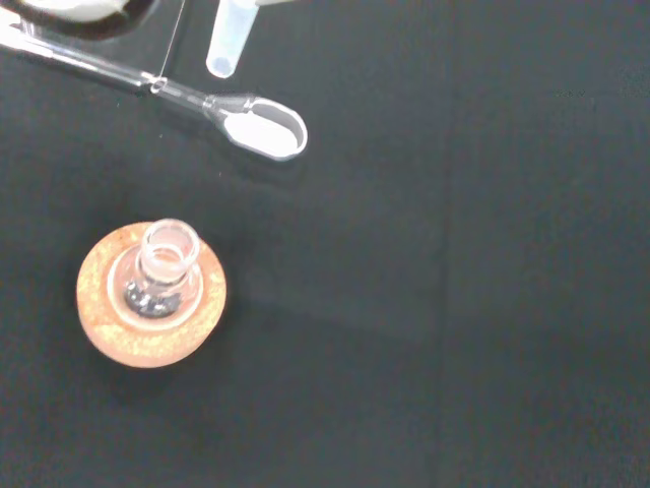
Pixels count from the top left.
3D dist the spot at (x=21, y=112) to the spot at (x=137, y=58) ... 3.3 inches.
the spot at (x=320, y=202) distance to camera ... 17.2 inches.
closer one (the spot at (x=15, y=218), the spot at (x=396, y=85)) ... The spot at (x=15, y=218).
